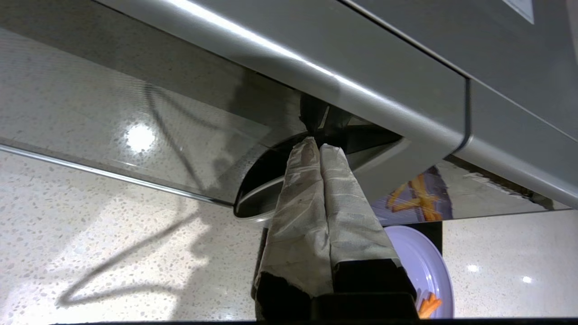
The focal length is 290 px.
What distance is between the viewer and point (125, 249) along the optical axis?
29.4 cm

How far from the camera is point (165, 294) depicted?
0.300 metres

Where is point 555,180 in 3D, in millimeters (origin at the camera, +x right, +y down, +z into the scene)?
(110, 7, 123)

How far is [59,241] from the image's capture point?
27.3 cm

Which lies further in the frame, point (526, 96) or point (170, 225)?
point (170, 225)

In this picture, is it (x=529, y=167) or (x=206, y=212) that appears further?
(x=206, y=212)

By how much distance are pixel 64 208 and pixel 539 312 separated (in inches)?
31.58

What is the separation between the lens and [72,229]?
0.914ft

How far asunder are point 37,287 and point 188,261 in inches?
5.01

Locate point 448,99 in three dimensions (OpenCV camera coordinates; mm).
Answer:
(55, -23, 104)

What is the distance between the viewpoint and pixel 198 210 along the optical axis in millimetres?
332

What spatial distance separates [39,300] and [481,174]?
13.82 inches

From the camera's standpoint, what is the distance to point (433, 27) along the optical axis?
0.108m

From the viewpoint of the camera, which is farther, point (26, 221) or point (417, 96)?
point (26, 221)

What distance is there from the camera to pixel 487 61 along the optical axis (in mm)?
119

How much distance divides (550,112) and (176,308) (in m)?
0.335

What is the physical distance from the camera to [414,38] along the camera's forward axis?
10.3cm

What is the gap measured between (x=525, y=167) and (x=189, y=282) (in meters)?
0.305

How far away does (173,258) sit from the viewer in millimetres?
310

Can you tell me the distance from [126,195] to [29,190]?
80 mm

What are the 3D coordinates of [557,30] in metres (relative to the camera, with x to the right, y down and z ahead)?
(0.143, -0.072, 0.159)
